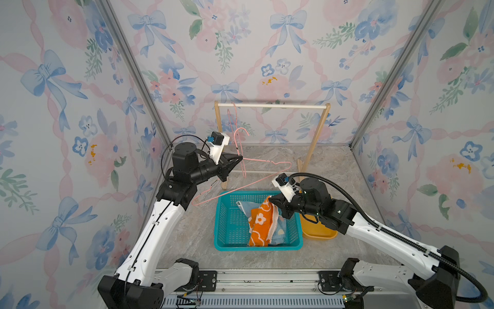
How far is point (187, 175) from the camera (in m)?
0.52
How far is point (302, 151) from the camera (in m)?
1.20
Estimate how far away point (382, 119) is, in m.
1.00
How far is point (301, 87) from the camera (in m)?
0.98
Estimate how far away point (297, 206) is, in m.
0.62
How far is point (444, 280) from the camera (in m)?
0.39
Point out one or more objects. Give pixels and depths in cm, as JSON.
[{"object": "pink hanger with blue towel", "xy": [232, 122], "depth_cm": 114.3}]
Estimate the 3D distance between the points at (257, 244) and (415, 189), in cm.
69.0
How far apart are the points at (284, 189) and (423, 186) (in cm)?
60.1
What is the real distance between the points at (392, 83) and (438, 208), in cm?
58.6
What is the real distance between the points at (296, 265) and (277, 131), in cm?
74.1
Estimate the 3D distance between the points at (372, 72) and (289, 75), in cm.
39.6
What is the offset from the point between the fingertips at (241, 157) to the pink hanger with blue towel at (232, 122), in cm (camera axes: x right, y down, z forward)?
-7.4, -22.4, 48.3
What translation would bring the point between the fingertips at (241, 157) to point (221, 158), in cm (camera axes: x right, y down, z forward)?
-5.7, 0.7, -7.1
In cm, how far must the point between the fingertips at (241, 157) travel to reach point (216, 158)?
11.0
